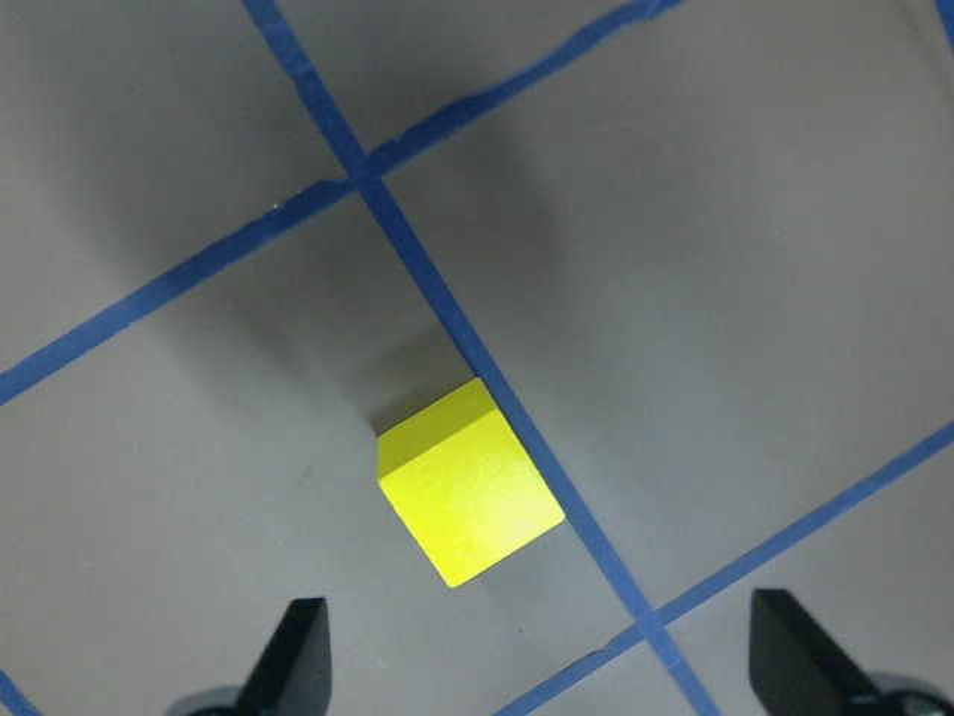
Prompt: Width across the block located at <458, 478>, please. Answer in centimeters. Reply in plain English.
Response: Measured across, the block located at <458, 478> comes to 5 centimeters.

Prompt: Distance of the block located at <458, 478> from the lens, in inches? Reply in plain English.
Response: Seen from the camera, the block located at <458, 478> lies at a depth of 9 inches.

